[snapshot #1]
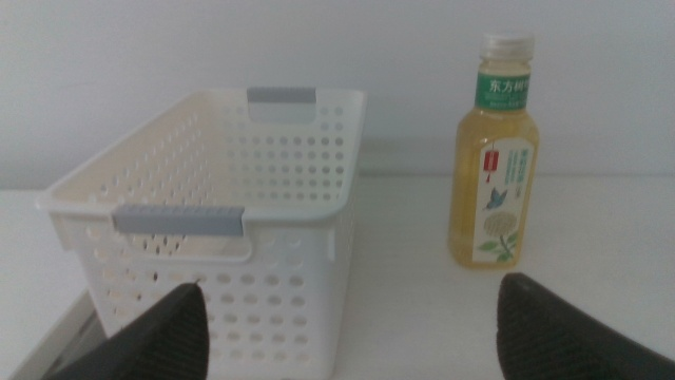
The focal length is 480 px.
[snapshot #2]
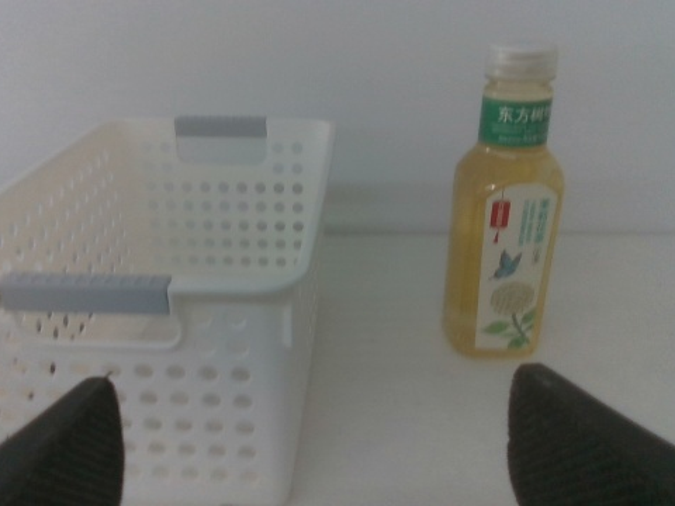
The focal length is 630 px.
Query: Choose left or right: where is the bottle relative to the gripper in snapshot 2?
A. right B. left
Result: A
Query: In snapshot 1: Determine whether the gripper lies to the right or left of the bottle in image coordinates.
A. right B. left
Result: B
